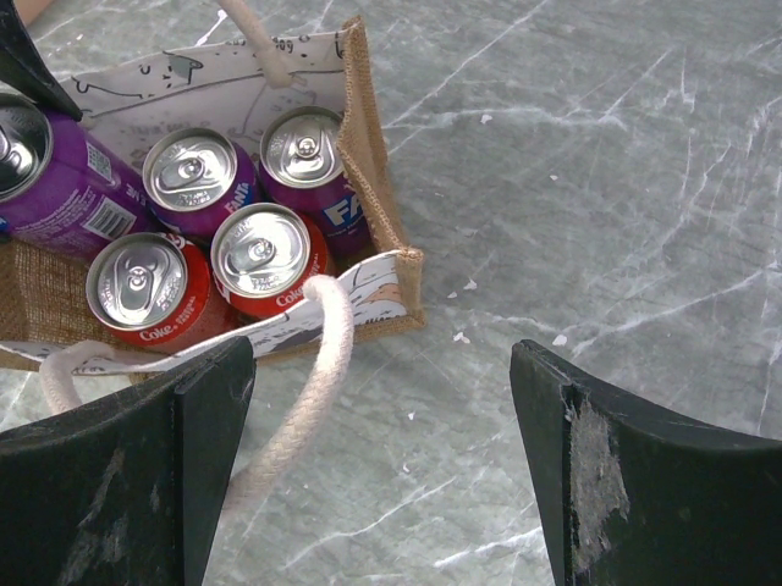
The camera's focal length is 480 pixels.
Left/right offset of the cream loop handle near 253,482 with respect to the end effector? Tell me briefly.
That's 0.036 meters to the left.
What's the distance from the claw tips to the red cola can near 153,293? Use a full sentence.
The fingertips are 0.164 meters from the red cola can near 153,293.
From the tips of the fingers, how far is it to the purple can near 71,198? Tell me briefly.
approx 0.182 meters
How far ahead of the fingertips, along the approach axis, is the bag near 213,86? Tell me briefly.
I'd say 0.169 meters.
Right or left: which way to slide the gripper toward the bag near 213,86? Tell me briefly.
I'm going with left.
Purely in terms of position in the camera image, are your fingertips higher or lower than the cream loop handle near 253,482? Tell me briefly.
The fingertips are higher in the camera image.
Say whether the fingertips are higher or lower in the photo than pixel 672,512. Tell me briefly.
The fingertips are higher in the photo.
